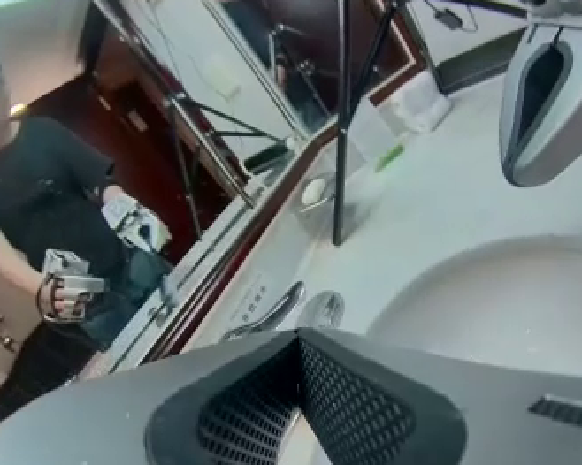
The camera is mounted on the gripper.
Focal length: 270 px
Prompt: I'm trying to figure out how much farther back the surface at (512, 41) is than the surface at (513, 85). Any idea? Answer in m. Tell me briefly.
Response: 0.298 meters farther.

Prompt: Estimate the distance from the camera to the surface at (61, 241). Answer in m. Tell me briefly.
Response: Roughly 0.696 meters.

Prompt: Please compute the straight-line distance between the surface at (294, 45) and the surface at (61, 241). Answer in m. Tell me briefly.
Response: Straight line: 0.958 meters.

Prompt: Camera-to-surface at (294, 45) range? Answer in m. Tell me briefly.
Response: Depth: 0.698 meters.

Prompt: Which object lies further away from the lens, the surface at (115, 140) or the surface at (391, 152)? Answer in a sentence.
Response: The surface at (115, 140) is farther.

